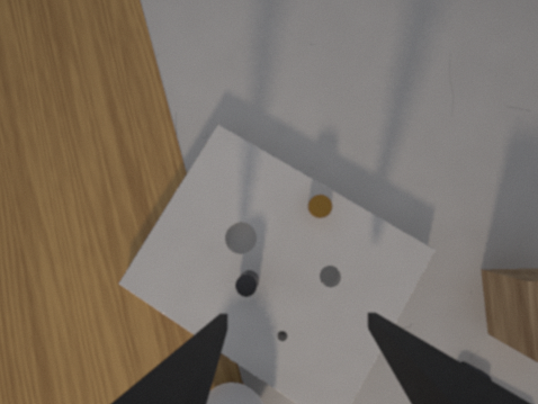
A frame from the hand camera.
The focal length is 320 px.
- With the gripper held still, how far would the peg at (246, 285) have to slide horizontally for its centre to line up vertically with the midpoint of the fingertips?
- roughly 3.0 centimetres
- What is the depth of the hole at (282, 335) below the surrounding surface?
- roughly 0.8 centimetres
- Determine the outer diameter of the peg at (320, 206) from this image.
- roughly 1.3 centimetres
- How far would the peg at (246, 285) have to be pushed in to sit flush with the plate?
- roughly 1.4 centimetres
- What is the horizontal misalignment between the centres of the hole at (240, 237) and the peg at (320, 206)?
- roughly 4.9 centimetres
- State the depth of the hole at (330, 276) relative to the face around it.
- roughly 0.9 centimetres
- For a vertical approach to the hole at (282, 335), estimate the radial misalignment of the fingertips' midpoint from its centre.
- roughly 1.6 centimetres
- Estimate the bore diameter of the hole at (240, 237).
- roughly 1.8 centimetres
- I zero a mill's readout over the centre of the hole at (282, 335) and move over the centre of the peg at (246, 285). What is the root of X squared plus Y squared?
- roughly 3.5 centimetres
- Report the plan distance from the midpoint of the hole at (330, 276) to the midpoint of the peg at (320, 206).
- roughly 3.9 centimetres
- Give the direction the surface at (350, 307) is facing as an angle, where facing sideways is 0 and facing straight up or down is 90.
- roughly 90 deg
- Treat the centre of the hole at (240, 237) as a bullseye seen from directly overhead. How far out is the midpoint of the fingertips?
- roughly 5.0 centimetres
